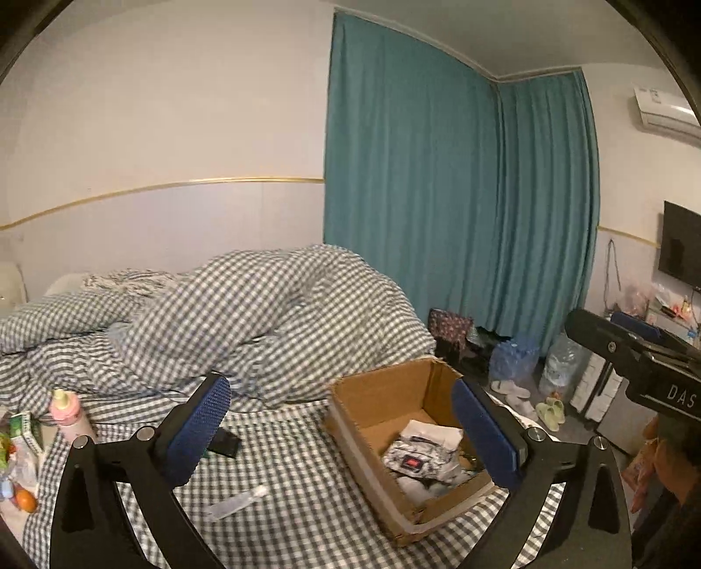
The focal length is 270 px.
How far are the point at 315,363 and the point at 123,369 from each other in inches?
16.95

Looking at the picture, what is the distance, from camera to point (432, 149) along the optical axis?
156.5 centimetres

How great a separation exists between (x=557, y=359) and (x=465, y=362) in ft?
2.257

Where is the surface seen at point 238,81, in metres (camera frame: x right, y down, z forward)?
(-0.522, -1.127, 0.975)

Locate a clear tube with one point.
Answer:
(238, 503)

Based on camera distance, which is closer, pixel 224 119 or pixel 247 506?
pixel 247 506

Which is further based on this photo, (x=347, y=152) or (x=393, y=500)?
(x=347, y=152)

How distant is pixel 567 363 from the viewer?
1214mm

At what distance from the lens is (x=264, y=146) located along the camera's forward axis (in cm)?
116.4

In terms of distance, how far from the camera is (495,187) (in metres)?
1.890

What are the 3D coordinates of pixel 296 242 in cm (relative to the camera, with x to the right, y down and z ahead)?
(-22.9, -30.1, 139.1)

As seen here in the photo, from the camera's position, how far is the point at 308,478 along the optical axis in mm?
402

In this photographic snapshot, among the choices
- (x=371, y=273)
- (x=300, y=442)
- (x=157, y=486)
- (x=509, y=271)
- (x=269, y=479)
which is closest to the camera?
(x=157, y=486)

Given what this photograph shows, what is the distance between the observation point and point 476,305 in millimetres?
2187

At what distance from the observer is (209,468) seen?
1.283ft

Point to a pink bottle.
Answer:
(68, 415)

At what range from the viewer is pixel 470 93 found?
1513 mm

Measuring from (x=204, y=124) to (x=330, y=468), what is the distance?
4.788 feet

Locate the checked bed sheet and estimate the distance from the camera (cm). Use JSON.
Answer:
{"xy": [288, 472], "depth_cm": 40.9}

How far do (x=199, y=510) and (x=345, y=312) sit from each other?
20.56 inches
